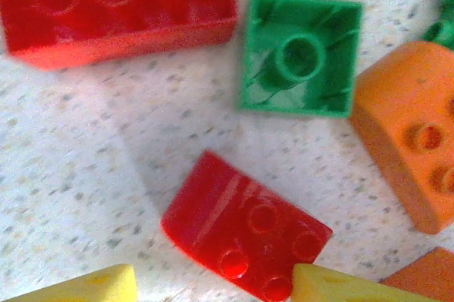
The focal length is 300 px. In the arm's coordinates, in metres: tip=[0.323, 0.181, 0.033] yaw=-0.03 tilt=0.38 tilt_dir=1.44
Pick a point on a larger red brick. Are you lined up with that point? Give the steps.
Larger red brick: pixel (116, 14)
Going straight down, the gripper lands at: (212, 277)
Error right in the picture: about -0.026 m
Error up in the picture: about 0.077 m
Picture right, in the arm's axes = (cos(yaw), sin(yaw)) = (cos(-0.03), sin(-0.03)) = (1.000, -0.030)
Picture up, in the arm's axes = (-sin(yaw), cos(yaw)) = (0.030, 1.000)
Move = error right * picture right + error up * picture up = -0.026 * (1.000, -0.030) + 0.077 * (0.030, 1.000) = (-0.024, 0.078) m
New position = tip + move = (0.323, 0.181) + (-0.024, 0.078) = (0.299, 0.259) m
Length of the move = sqrt((-0.024)^2 + 0.078^2) = 0.082 m
Lined up (within 0.02 m)? 0.082 >= 0.02, so no
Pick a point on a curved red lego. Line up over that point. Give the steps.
Curved red lego: pixel (246, 226)
Going straight down, the gripper lands at: (212, 277)
Error right in the picture: about 0.011 m
Error up in the picture: about 0.016 m
Picture right, in the arm's axes = (cos(yaw), sin(yaw)) = (cos(-0.03), sin(-0.03)) = (1.000, -0.030)
Picture up, in the arm's axes = (-sin(yaw), cos(yaw)) = (0.030, 1.000)
Move = error right * picture right + error up * picture up = 0.011 * (1.000, -0.030) + 0.016 * (0.030, 1.000) = (0.011, 0.016) m
New position = tip + move = (0.323, 0.181) + (0.011, 0.016) = (0.334, 0.197) m
Length of the move = sqrt(0.011^2 + 0.016^2) = 0.019 m
Already lined up (within 0.02 m)? 0.019 < 0.02, so yes
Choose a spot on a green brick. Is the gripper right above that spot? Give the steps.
Green brick: pixel (300, 56)
Going straight down, the gripper lands at: (212, 277)
Error right in the picture: about 0.027 m
Error up in the picture: about 0.068 m
Picture right, in the arm's axes = (cos(yaw), sin(yaw)) = (cos(-0.03), sin(-0.03)) = (1.000, -0.030)
Picture up, in the arm's axes = (-sin(yaw), cos(yaw)) = (0.030, 1.000)
Move = error right * picture right + error up * picture up = 0.027 * (1.000, -0.030) + 0.068 * (0.030, 1.000) = (0.029, 0.067) m
New position = tip + move = (0.323, 0.181) + (0.029, 0.067) = (0.352, 0.248) m
Length of the move = sqrt(0.029^2 + 0.067^2) = 0.073 m
Lined up (within 0.02 m)? 0.073 >= 0.02, so no
